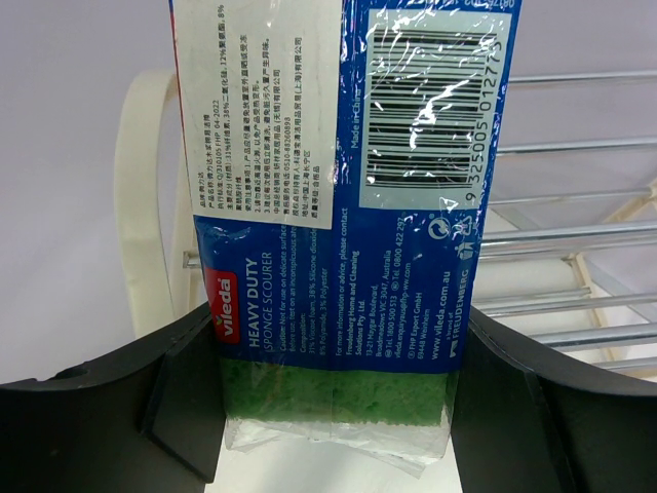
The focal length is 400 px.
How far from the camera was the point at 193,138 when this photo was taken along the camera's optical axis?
94mm

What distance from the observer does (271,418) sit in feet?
0.409

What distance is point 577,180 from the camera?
489 millimetres

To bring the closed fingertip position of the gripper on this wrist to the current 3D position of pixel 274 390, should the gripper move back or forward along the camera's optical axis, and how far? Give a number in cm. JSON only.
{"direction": "back", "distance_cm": 3.0}

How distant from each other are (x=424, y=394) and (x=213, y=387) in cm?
6.1

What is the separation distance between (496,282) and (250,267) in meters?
0.527

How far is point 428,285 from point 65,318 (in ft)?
1.159

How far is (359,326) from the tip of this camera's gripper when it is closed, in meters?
0.041

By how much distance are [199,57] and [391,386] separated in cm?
9.9

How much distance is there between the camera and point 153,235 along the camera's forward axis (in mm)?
151

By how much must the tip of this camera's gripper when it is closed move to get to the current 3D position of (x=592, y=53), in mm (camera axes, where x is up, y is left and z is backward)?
(202, -245, -226)

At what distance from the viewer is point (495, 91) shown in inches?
3.44

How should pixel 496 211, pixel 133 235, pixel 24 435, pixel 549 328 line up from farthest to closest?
pixel 496 211 → pixel 549 328 → pixel 133 235 → pixel 24 435

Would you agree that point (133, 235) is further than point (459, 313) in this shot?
Yes

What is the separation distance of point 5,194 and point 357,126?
353mm

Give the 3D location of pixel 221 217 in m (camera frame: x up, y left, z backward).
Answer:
(0.007, 0.028, -0.100)

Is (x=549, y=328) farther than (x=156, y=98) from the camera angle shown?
Yes

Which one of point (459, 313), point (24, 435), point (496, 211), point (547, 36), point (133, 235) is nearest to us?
point (24, 435)

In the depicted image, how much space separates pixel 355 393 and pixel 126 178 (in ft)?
0.372

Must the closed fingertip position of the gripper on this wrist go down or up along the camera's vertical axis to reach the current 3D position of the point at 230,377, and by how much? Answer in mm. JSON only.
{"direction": "down", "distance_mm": 19}

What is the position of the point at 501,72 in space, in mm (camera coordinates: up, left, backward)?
(38, -36, -86)

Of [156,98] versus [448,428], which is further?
[156,98]

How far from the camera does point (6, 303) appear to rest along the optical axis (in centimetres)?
31.4

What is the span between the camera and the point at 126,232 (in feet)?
0.490

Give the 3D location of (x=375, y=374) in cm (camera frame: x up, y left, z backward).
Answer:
(-3.6, -1.2, -11.4)

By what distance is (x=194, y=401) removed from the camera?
10.0 centimetres

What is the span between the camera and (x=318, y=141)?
9.4 cm
